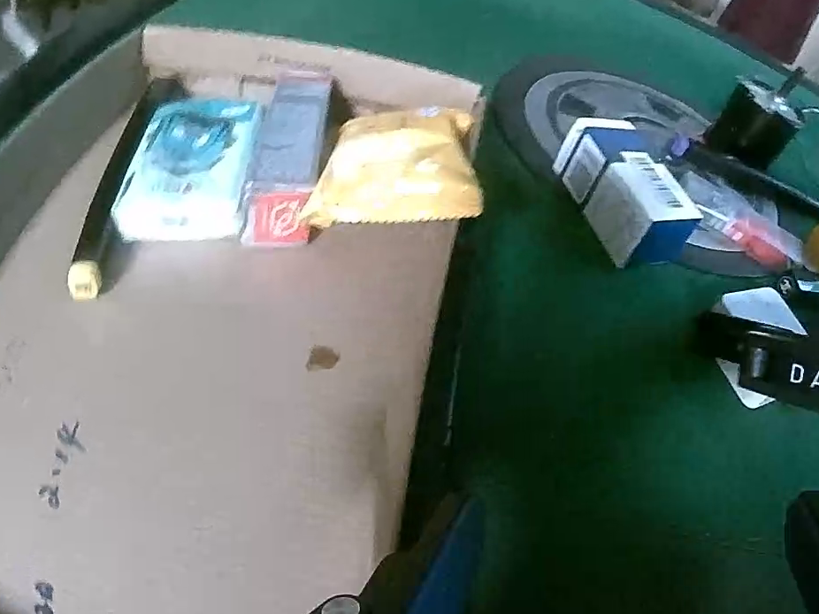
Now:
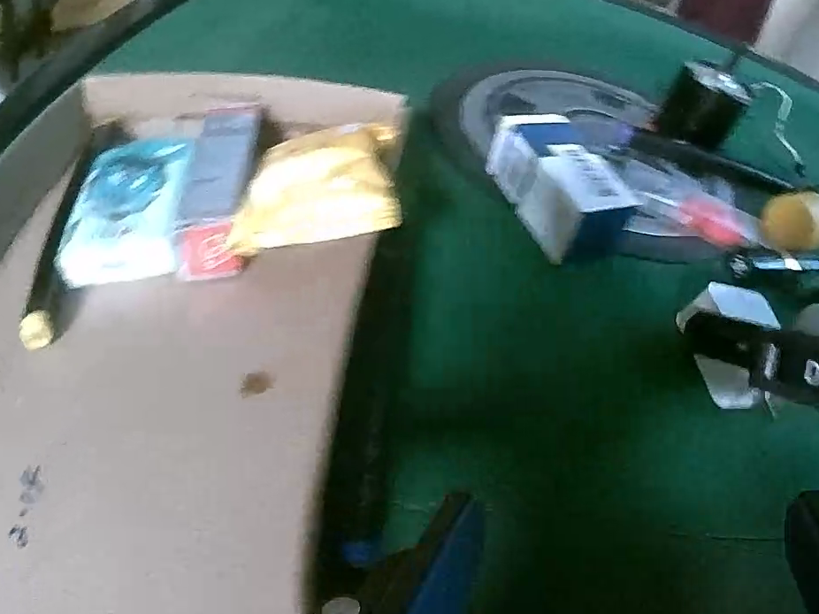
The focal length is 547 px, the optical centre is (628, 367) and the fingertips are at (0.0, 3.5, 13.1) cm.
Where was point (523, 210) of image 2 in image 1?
[590, 212]
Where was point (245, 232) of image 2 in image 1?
[323, 203]
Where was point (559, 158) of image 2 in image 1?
[628, 165]
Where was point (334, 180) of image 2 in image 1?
[417, 163]
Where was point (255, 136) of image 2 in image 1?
[327, 108]
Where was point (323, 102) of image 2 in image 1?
[395, 82]
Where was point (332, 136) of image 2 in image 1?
[410, 118]
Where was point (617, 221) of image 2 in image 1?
[682, 233]
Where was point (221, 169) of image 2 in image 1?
[293, 137]
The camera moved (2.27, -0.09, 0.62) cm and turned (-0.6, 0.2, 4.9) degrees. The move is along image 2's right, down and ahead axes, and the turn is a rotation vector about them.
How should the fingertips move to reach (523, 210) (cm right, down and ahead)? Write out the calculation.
In image 1: (590, 212)
Lens distortion: small
With the camera's turn undone = (590, 212) rotated by (0.6, -0.2, -4.9) degrees = (575, 210)
Shift in x = 575 - 523 = 52 px
Pixels from centre = 575 - 628 = -53 px
Depth = (focal length * move right - pixels from centre * move ahead) / shift = (547 * 2.27 - (-53) * 0.62) / 52 = (1241.69 - (-32.86)) / 52 = 1274.55 / 52 = 24.5 cm
Right of the camera ~ -4.9 cm
Down from the camera ~ -7.3 cm
Offset = (right, down, depth) - fingertips = (-4.9, -7.3, 24.5) - (0.0, 3.5, 13.1) = (-4.9, -10.8, 11.4) cm
Between the fingers? no
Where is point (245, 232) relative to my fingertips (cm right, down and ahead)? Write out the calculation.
In image 1: (323, 203)
Lens distortion: too large to triangulate
Depth by eye ~ 14.6 cm
Right of the camera ~ -12.9 cm
Down from the camera ~ -4.5 cm
Offset = (right, down, depth) - fingertips = (-12.9, -4.5, 14.6) - (0.0, 3.5, 13.1) = (-12.9, -8.0, 1.5) cm
Between the fingers? no
